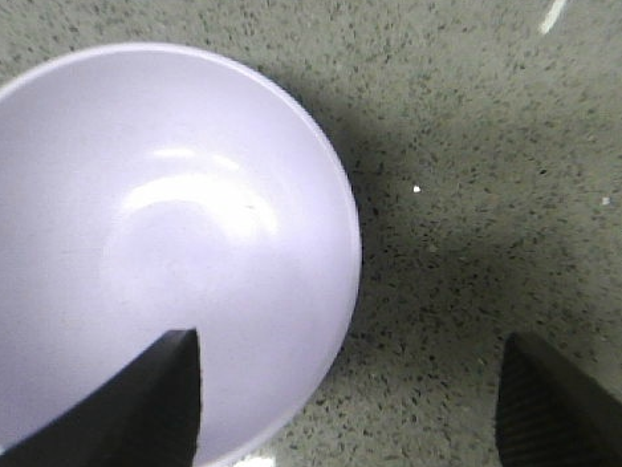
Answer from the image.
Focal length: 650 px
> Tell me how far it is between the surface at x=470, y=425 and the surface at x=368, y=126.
The distance is about 12 centimetres.
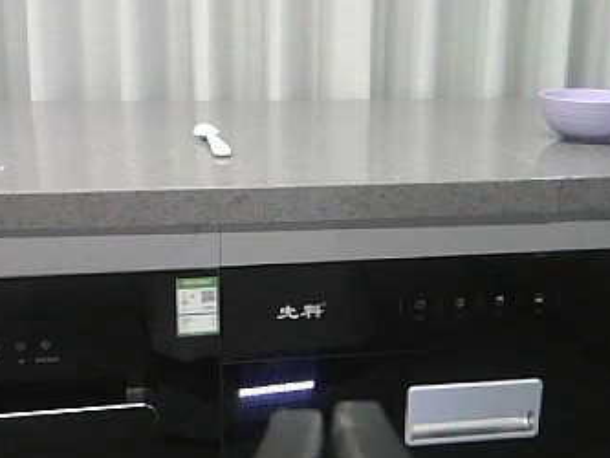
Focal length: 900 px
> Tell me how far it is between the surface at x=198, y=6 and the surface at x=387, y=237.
The distance is about 68 centimetres.
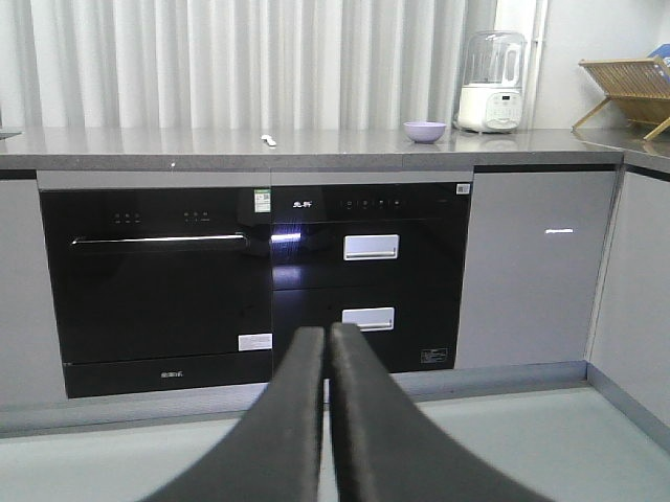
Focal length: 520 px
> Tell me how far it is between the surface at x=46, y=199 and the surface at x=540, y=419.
The distance is about 154 centimetres.
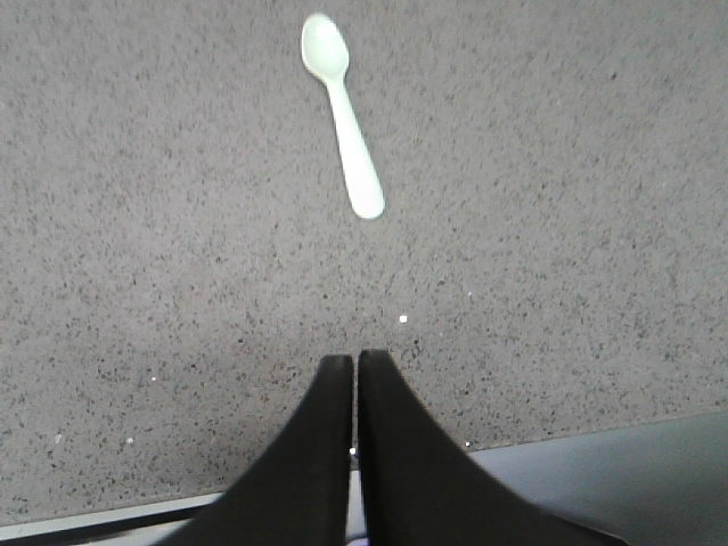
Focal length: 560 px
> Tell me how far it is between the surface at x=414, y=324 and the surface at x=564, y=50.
The distance is about 24 centimetres.
